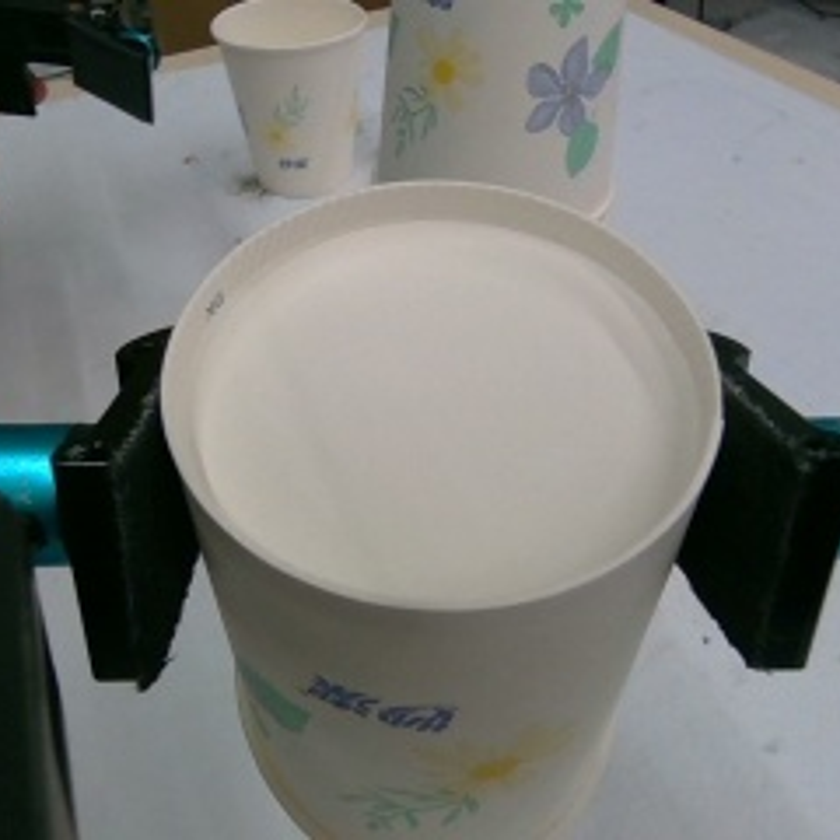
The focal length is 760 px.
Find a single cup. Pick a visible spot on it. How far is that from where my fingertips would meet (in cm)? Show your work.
Where the fingertips would meet: at (423, 463), depth ≈ 11.2 cm
Single cup: at (292, 89), depth ≈ 35.3 cm
Ahead = object depth - fingertip depth = 35.3 - 11.2 = 24.1 cm
Right of the fingertips ≈ -4.2 cm
Down from the fingertips ≈ -16.0 cm
Distance = √(ahead² + right² + down²) = √(24.1² + (-4.2)² + (-16.0)²) = 29.2 cm
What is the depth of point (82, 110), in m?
0.488
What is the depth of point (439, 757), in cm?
8.8
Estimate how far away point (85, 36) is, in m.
0.251
